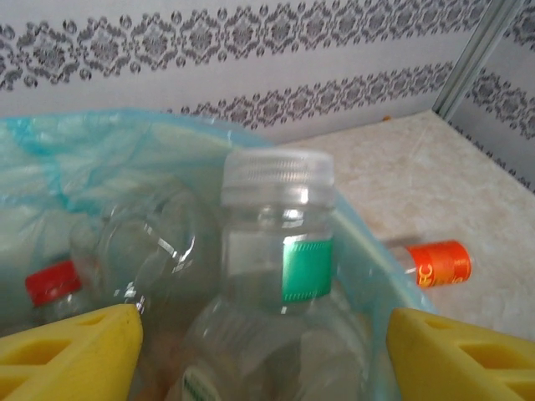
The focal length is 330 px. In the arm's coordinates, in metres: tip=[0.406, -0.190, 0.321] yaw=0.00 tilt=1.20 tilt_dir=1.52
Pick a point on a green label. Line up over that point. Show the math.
Green label: at (308, 271)
Spot straight below the gripper: (259, 338)
Gap right in the picture: about 0.014 m
Gap up in the picture: about 0.018 m
Picture right, in the arm's axes = (cos(yaw), sin(yaw)) = (cos(0.00), sin(0.00)) = (1.000, 0.000)
Picture up, in the arm's axes = (-sin(yaw), cos(yaw)) = (0.000, 1.000)
Move = gap right * picture right + gap up * picture up = 0.014 * (1.000, 0.000) + 0.018 * (0.000, 1.000) = (0.014, 0.018) m
New position = tip + move = (0.406, -0.190) + (0.014, 0.018) = (0.420, -0.172) m
Distance to move = sqrt(0.014^2 + 0.018^2) = 0.023 m
Already lined up (within 0.02 m)? 0.023 >= 0.02, so no
